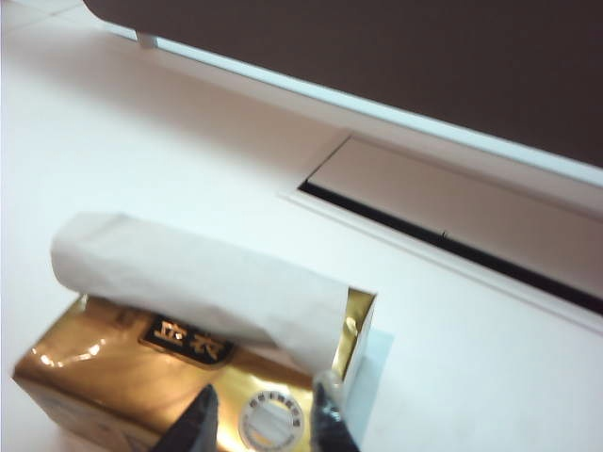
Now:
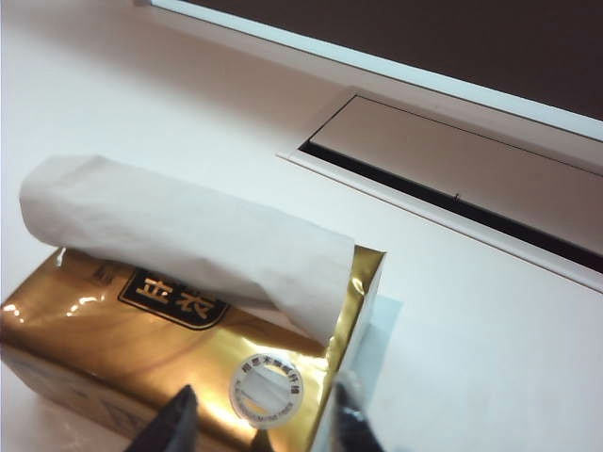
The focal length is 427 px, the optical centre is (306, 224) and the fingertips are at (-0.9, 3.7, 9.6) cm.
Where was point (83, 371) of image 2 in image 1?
[108, 408]
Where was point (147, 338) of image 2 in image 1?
[165, 377]
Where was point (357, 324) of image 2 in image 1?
[351, 361]
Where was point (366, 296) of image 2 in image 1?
[360, 334]
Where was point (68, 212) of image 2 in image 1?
[95, 264]
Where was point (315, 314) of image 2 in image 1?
[313, 355]
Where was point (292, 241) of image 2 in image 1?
[292, 289]
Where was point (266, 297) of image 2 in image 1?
[270, 340]
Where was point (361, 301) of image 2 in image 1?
[354, 341]
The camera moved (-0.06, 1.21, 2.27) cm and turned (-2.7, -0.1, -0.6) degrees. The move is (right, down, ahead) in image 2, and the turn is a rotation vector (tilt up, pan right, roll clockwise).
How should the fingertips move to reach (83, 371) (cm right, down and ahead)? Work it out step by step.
Same point in image 1: (108, 408)
Lens distortion: small
With the camera's turn undone = (108, 408) rotated by (2.7, 0.1, 0.6) degrees = (111, 382)
Parallax in x = 111 - 83 = 28 px
Pixels from centre = 111 - 306 = -195 px
Depth = (focal length * move right - pixels from centre * move ahead) / parallax = (427 * (-0.06) - (-195) * 2.27) / 28 = (-25.62 - (-442.65)) / 28 = 417.03 / 28 = 14.9 cm
Right of the camera = (x - centre x) * depth / focal length = (83 - 306) * 14.9 / 427 = -7.8 cm
Down from the camera = (y - centre y) * depth / focal length = (371 - 224) * 14.9 / 427 = 5.1 cm
From the fingertips = (right, down, depth) - fingertips = (-7.8, 5.1, 14.9) - (-0.9, 3.7, 9.6) = (-6.9, 1.4, 5.3) cm
Is that point where the fingertips would close? no
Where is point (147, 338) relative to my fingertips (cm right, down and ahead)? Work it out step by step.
Same point in image 1: (165, 377)
Lens distortion: small
With the camera's turn undone = (165, 377) rotated by (2.7, 0.1, 0.6) degrees = (167, 353)
Parallax in x = 167 - 147 = 20 px
Pixels from centre = 167 - 306 = -139 px
Depth = (focal length * move right - pixels from centre * move ahead) / parallax = (427 * (-0.06) - (-139) * 2.27) / 20 = (-25.62 - (-315.53)) / 20 = 289.91 / 20 = 14.5 cm
Right of the camera = (x - centre x) * depth / focal length = (147 - 306) * 14.5 / 427 = -5.4 cm
Down from the camera = (y - centre y) * depth / focal length = (338 - 224) * 14.5 / 427 = 3.9 cm
From the fingertips = (right, down, depth) - fingertips = (-5.4, 3.9, 14.5) - (-0.9, 3.7, 9.6) = (-4.5, 0.2, 4.9) cm
Is that point where the fingertips would close? no
